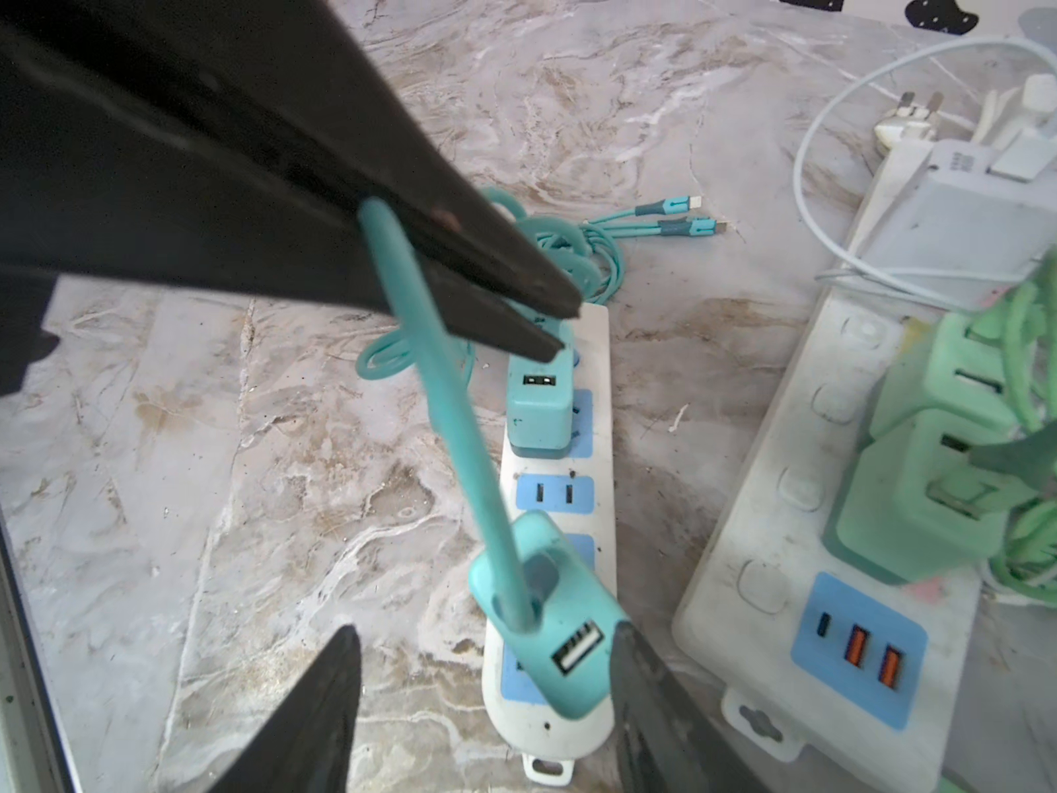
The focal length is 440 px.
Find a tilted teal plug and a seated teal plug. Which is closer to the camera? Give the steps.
Tilted teal plug: pixel (581, 616), depth ≈ 10.3 cm
Seated teal plug: pixel (539, 412), depth ≈ 17.0 cm
Comparison: 10.3 < 17.0
Closer to the camera: tilted teal plug
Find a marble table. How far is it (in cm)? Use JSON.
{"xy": [273, 445], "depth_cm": 26.6}
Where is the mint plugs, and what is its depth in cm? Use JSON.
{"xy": [917, 508], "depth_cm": 12.7}
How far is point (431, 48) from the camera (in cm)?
47.1
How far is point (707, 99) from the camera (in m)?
0.35
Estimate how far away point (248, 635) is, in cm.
21.6
